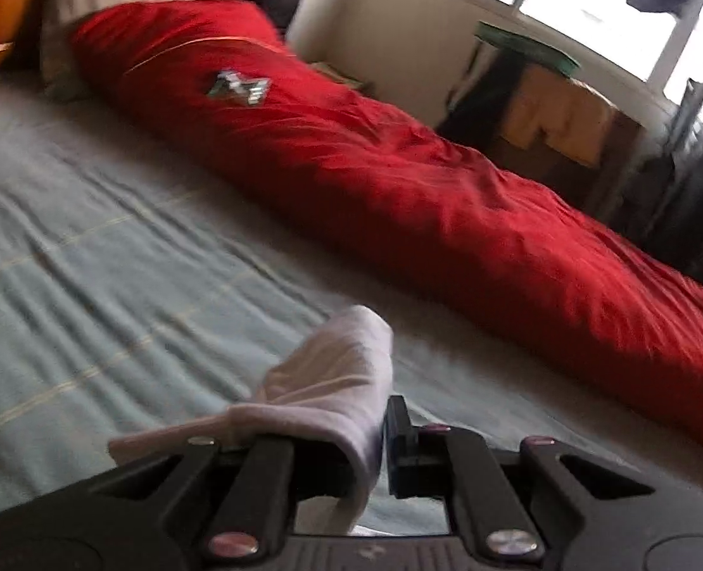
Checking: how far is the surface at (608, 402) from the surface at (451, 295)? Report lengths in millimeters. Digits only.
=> 260
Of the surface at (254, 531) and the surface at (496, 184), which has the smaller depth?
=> surface at (254, 531)
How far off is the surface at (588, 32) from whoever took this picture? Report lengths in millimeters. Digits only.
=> 1794
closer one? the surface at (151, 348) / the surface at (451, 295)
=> surface at (151, 348)
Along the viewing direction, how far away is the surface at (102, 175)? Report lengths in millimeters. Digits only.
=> 549
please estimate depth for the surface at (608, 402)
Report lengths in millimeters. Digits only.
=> 545
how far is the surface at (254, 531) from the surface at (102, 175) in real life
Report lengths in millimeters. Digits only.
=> 608
